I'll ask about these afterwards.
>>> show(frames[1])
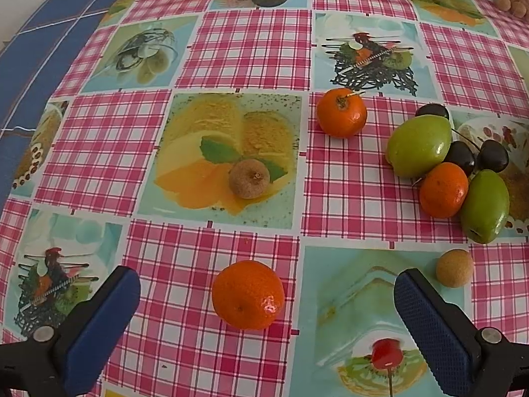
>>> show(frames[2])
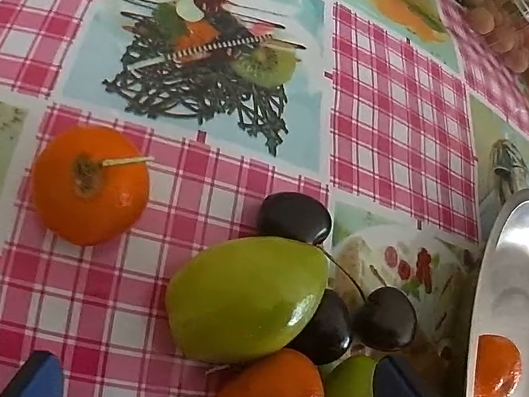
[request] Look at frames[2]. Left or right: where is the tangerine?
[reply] left
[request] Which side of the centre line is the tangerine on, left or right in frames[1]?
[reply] right
